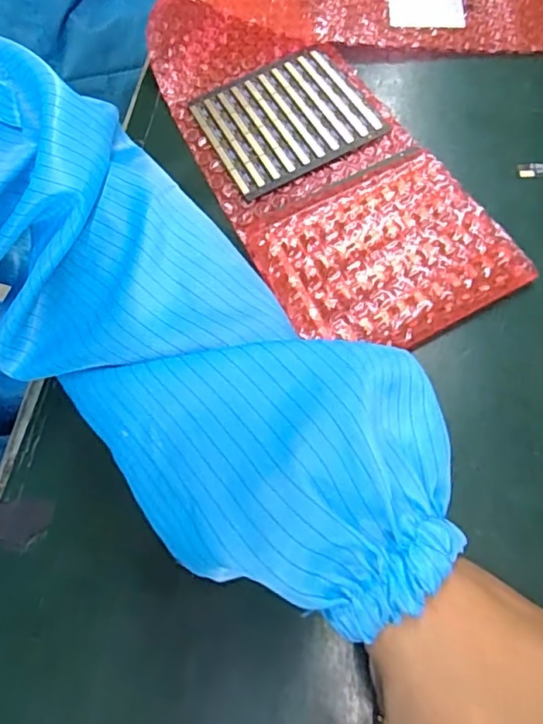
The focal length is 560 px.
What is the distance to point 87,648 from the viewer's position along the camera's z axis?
0.865 feet

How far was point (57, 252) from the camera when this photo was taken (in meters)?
0.22

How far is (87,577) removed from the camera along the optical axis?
268 millimetres

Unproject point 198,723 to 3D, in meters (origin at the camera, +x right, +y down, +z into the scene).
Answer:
(-0.029, 0.125, 0.257)

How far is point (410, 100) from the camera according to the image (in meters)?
0.32

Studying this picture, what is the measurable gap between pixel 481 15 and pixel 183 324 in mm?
306

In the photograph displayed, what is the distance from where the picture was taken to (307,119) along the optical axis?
317 mm

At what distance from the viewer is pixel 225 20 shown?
1.120 feet

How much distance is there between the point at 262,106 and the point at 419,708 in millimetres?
285

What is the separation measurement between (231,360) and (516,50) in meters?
0.29

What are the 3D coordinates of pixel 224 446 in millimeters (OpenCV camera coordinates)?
(-16, 22, 189)

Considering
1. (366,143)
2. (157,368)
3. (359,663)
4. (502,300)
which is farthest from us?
(366,143)

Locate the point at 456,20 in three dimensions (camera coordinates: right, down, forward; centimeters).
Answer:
(12.7, -23.1, 33.1)

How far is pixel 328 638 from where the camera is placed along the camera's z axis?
0.837 feet

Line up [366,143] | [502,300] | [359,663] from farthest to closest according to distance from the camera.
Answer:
[366,143]
[502,300]
[359,663]

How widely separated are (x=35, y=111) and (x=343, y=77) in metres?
0.20

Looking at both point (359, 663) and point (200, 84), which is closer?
point (359, 663)

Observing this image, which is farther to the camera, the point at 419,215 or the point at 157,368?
the point at 419,215

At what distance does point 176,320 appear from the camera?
0.687 feet

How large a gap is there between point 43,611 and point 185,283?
149 millimetres

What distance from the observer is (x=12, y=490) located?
27.7cm

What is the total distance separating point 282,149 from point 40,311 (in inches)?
6.39
